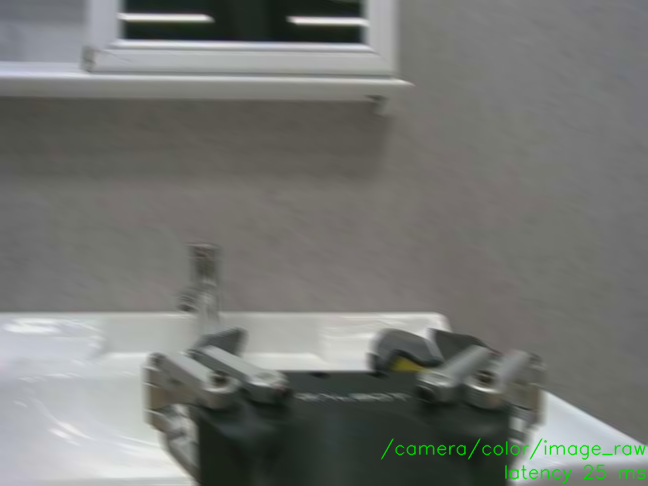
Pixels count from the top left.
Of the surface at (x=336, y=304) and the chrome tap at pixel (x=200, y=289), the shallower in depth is the chrome tap at pixel (x=200, y=289).
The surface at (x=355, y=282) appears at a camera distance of 0.717 m.
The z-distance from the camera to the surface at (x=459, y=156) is 0.727 m.
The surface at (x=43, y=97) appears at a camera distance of 0.701 m.
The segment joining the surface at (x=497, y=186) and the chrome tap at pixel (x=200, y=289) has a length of 0.552 m.
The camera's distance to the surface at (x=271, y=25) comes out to 0.639 m.
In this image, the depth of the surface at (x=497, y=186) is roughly 0.728 m.
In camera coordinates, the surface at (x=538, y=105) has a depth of 0.733 m.
